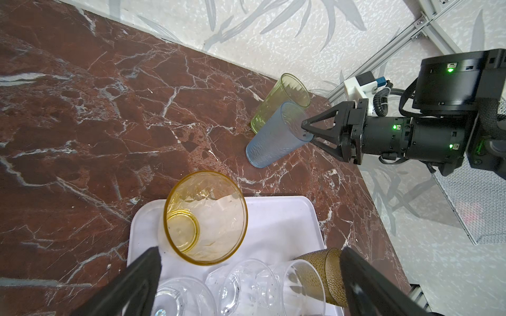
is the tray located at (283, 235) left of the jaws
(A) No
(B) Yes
A
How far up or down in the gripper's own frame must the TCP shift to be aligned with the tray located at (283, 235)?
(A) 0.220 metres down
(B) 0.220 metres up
A
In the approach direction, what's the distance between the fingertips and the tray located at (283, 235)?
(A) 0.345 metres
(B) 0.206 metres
B
